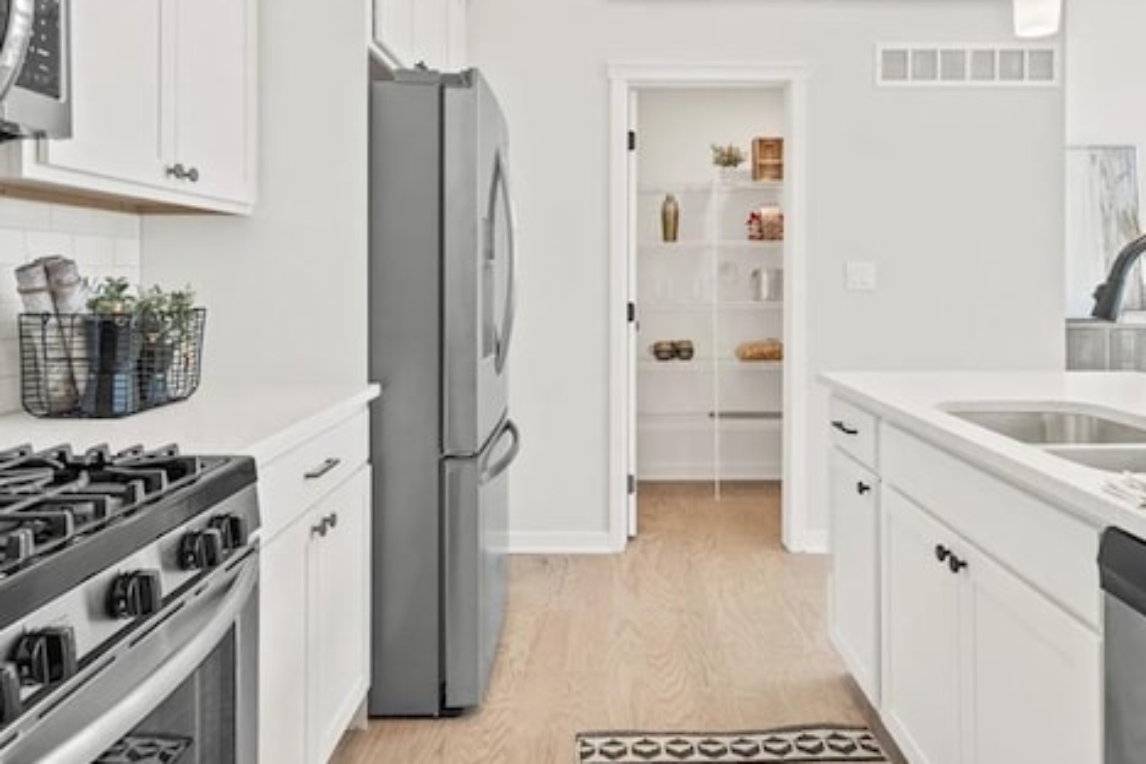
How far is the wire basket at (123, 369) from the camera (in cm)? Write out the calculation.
Edges: (19, 365), (202, 359)
Real size ≈ 37.0 cm
Size in pixels = √((202 - 19)² + (365 - 359)²) = 183 px
Focal length ≈ 980 px
Distance = focal length × real size / size in pixels = 980 × 37.0 / 183 = 198.1 cm
